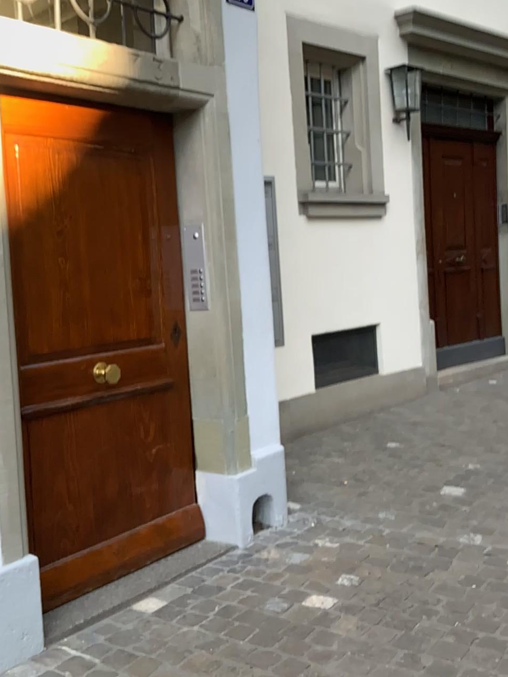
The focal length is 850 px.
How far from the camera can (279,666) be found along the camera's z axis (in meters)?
2.50

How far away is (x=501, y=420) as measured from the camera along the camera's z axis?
4926 millimetres

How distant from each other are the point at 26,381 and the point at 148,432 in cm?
64

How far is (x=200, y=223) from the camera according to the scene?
11.4 feet

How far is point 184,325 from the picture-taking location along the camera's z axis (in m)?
3.54

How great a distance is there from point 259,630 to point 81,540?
812 millimetres

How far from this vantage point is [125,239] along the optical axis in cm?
333

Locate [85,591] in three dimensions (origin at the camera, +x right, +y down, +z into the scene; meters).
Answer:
(-0.59, 0.89, 3.04)

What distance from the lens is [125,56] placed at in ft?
9.89

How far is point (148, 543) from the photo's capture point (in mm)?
3375

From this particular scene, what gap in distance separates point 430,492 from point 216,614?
140 cm

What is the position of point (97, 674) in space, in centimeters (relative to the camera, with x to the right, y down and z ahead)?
(-45, 97, 251)

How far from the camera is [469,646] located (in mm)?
2550

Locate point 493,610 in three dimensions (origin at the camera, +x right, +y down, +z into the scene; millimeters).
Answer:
(760, 864, 2754)

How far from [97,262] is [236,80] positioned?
955 millimetres

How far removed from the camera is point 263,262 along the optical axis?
12.5ft
